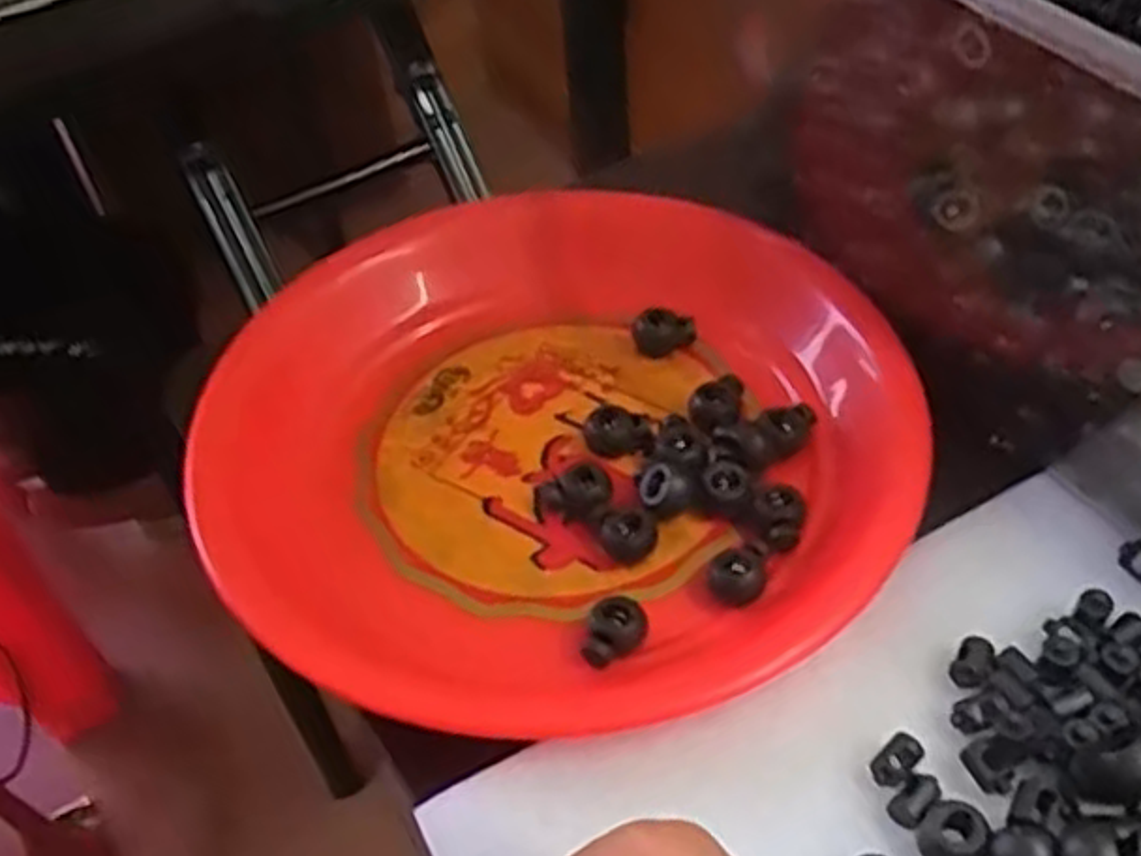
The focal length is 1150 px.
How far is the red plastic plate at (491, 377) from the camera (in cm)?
37.3
